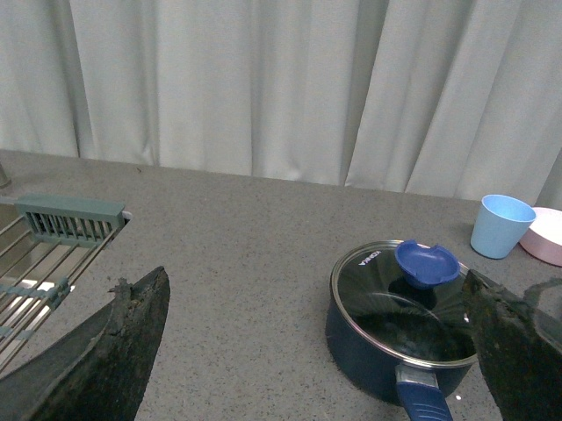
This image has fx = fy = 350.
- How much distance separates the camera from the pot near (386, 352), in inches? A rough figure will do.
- ~12 inches
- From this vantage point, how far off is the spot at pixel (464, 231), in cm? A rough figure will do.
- ~63 centimeters
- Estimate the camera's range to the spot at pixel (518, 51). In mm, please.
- ~570 millimeters
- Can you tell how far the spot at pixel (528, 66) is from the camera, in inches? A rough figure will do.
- ~23 inches
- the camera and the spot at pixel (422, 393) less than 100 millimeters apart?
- nope
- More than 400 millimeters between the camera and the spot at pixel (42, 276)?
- yep
